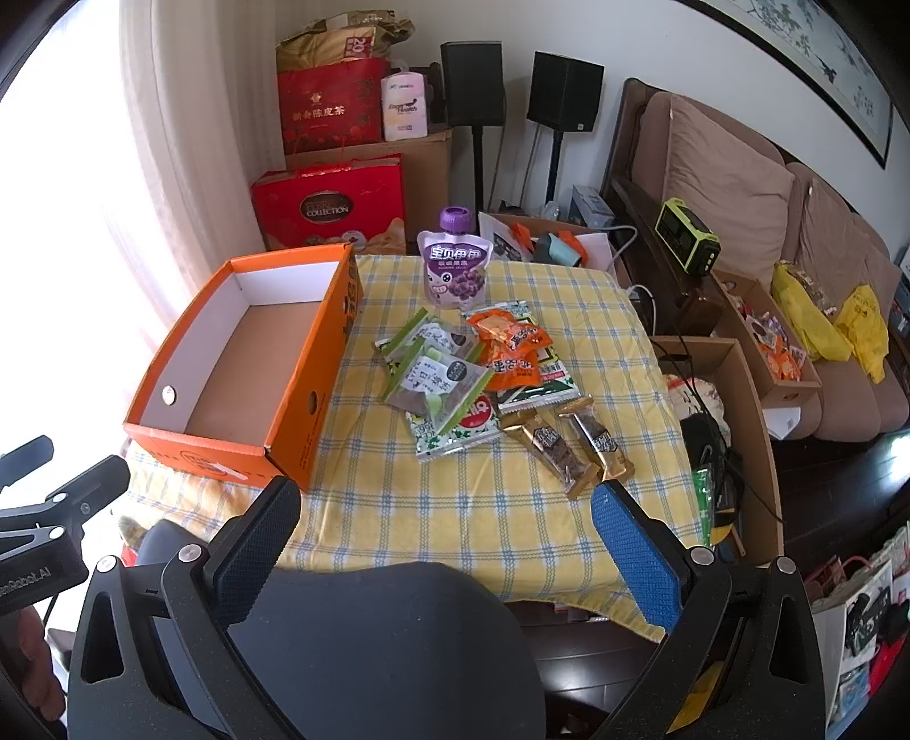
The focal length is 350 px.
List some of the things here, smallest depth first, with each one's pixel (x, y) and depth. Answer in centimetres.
1. brown snack bar: [599, 446]; 26.0 cm
2. brown snack bar: [526, 427]; 27.1 cm
3. green snack packet: [430, 383]; 27.5 cm
4. orange snack packet: [509, 372]; 30.3 cm
5. green snack packet: [558, 386]; 30.5 cm
6. green snack packet: [435, 333]; 30.9 cm
7. orange snack packet: [517, 340]; 31.4 cm
8. orange cardboard box: [239, 389]; 31.9 cm
9. green black radio: [693, 243]; 46.1 cm
10. red gift box: [339, 104]; 53.4 cm
11. red gift box: [360, 202]; 63.1 cm
12. brown cardboard box: [425, 161]; 64.3 cm
13. brown cardboard box: [537, 227]; 78.2 cm

